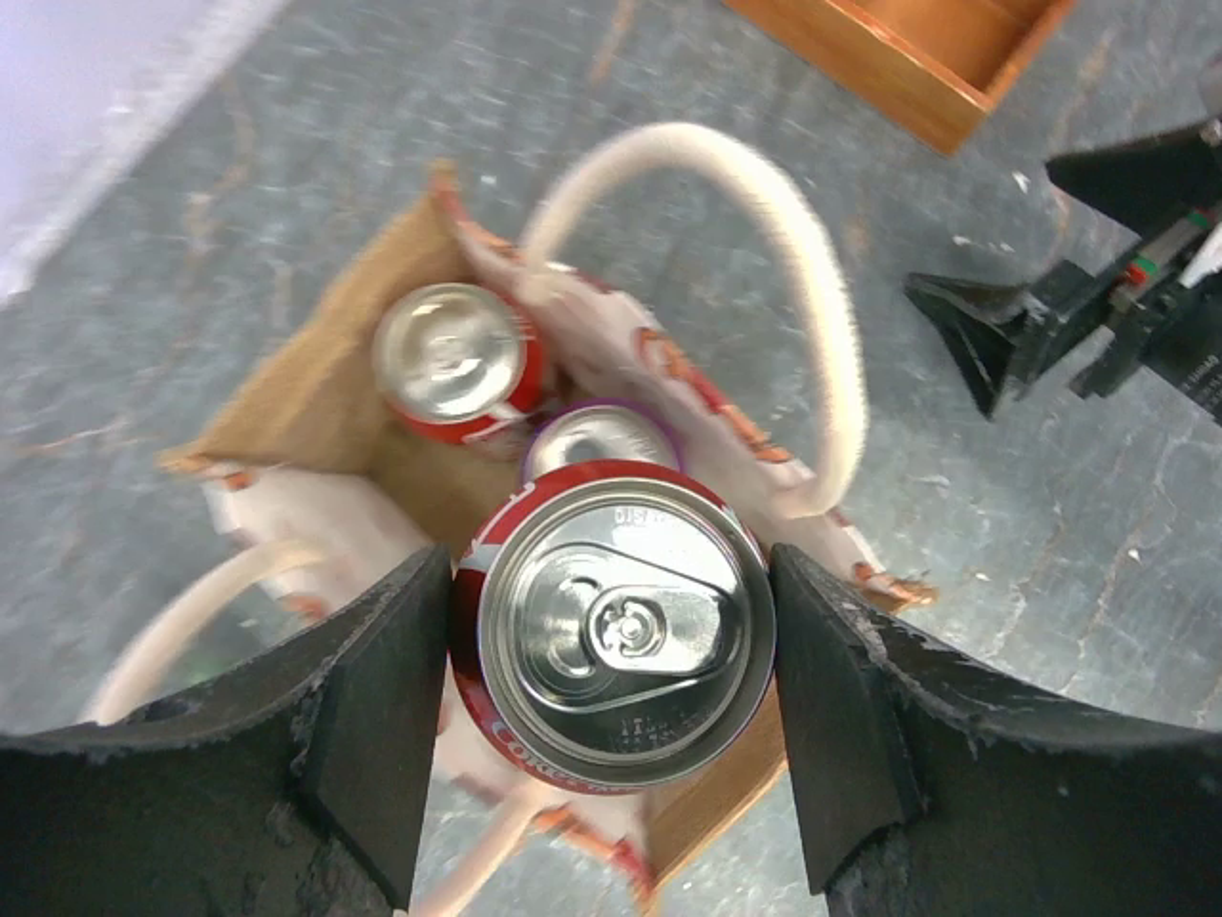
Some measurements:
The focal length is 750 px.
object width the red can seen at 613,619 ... 0.058 m
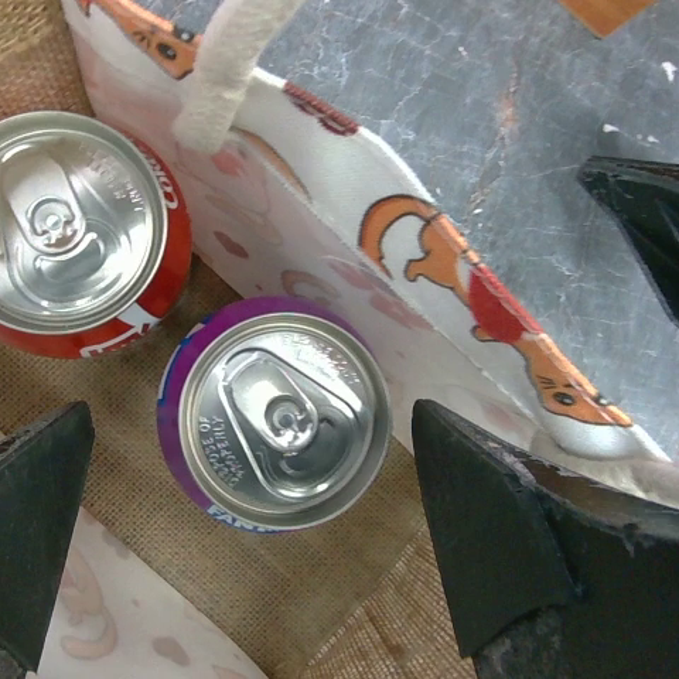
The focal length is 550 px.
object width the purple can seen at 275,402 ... 0.056 m
